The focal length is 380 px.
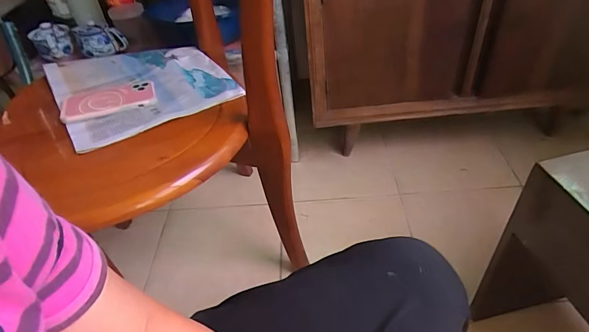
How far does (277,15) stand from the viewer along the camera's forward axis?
79.8 centimetres

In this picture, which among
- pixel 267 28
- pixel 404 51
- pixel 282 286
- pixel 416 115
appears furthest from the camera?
pixel 416 115

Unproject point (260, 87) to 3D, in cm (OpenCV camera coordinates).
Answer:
(-4.9, -11.3, 54.3)

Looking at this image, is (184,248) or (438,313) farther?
(184,248)

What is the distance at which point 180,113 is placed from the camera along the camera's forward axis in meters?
0.59

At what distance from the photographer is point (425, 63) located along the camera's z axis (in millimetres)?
877

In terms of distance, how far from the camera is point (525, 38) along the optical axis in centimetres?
78.6

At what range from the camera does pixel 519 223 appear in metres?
0.50

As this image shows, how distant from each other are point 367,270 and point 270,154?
0.926ft

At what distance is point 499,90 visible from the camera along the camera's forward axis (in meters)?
0.90

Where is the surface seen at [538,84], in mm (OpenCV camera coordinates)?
(566, -189, 874)

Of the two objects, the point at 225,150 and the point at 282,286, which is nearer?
the point at 282,286

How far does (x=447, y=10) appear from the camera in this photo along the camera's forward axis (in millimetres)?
775

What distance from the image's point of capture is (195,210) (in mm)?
1008

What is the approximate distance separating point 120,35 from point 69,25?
0.669ft

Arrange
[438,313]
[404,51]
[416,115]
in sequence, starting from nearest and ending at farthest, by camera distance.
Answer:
[438,313] < [404,51] < [416,115]

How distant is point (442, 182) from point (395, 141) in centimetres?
18.3

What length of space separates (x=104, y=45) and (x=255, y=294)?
80.4 centimetres

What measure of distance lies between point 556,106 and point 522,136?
0.11 m

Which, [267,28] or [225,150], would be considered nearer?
[267,28]

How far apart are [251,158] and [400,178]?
50.7 cm

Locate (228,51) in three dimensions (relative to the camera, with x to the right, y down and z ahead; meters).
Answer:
(-0.156, -0.268, 0.883)

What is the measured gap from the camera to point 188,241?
935mm
